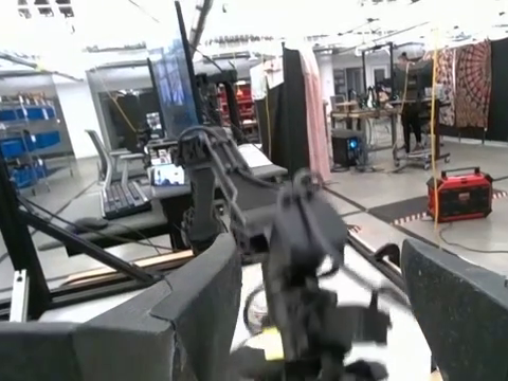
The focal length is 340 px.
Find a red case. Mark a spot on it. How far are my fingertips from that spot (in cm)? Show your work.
Where the fingertips would meet: at (325, 250), depth ≈ 10.9 cm
Red case: at (465, 189), depth ≈ 288.8 cm
Forward = object depth − fingertip depth = 288.8 − 10.9 = 277.9 cm
Right of the fingertips ≈ 145.6 cm
Down from the fingertips ≈ -3.9 cm
Total distance = √(forward² + right² + down²) = √(277.9² + 145.6² + (-3.9)²) = 313.8 cm
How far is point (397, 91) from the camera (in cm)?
471.5
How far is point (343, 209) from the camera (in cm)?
364.9
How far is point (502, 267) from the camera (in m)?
2.223
